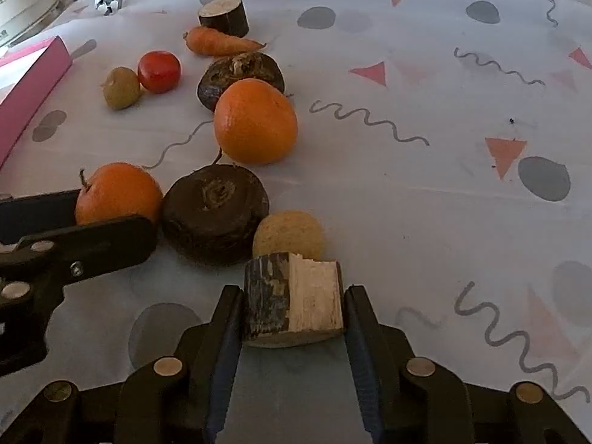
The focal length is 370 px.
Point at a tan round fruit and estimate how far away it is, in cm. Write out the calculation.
Location: (282, 232)
Edges: (255, 232), (324, 236)
Span in pixels = √((324 − 255)² + (236 − 232)²) = 69 px
Real span ≈ 2.5 cm
Distance = focal length × real span ÷ span in pixels = 370 × 2.5 ÷ 69 = 13.4 cm
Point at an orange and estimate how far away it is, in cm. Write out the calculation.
Location: (255, 122)
Edges: (255, 78), (255, 164)
Span in pixels = 164 − 78 = 86 px
Real span ≈ 3.9 cm
Distance = focal length × real span ÷ span in pixels = 370 × 3.9 ÷ 86 = 16.8 cm
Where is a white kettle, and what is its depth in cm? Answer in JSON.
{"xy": [3, 2], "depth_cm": 33.1}
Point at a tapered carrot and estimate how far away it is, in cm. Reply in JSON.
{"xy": [205, 41], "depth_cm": 24.4}
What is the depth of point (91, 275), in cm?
10.9
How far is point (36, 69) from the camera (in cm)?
23.5
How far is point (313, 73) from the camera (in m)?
0.23
